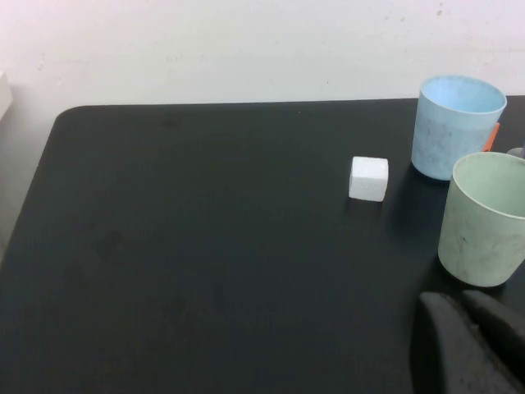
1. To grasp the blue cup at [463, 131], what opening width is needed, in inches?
2.9 inches
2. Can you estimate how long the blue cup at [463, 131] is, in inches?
4.1 inches
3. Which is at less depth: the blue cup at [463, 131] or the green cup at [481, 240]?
the green cup
